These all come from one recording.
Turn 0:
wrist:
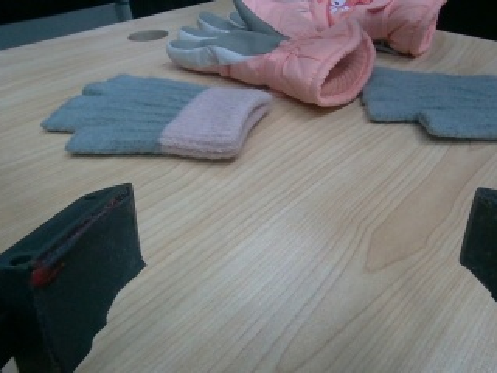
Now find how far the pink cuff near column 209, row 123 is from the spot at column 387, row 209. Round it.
roughly 12 cm
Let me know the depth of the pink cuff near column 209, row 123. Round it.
roughly 23 cm
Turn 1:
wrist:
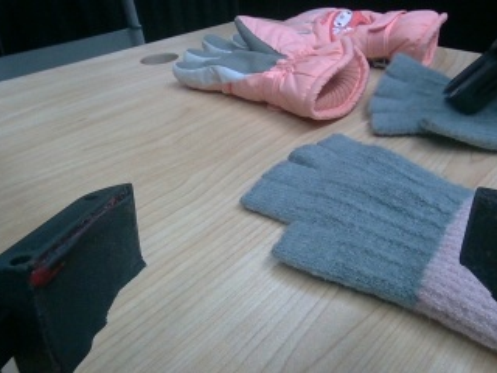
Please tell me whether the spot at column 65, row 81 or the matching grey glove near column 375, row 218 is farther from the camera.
the spot at column 65, row 81
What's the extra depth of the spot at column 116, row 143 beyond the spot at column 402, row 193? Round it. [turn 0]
roughly 4 cm
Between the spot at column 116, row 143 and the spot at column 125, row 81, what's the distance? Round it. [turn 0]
roughly 10 cm
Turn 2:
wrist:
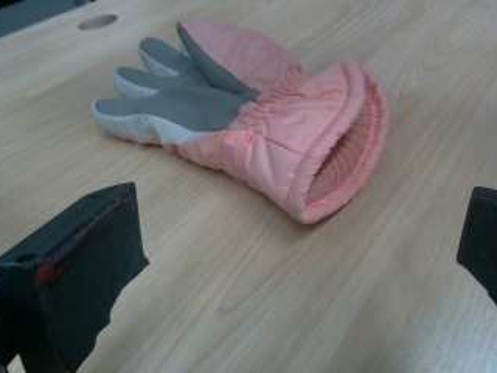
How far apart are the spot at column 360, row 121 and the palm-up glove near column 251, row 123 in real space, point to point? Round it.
roughly 6 cm
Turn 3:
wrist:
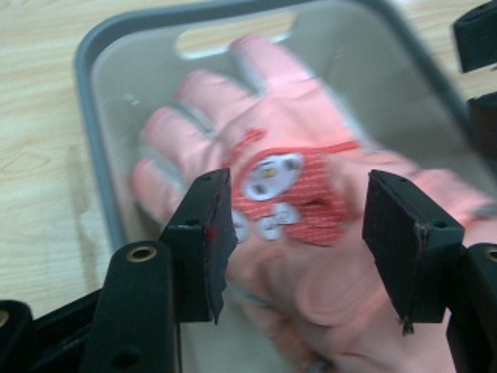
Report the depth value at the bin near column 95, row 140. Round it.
roughly 16 cm
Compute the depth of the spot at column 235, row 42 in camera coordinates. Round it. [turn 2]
roughly 22 cm
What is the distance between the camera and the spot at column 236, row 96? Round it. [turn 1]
roughly 33 cm
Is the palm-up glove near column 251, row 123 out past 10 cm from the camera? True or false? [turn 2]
true
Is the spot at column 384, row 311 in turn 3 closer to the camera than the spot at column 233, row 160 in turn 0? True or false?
true
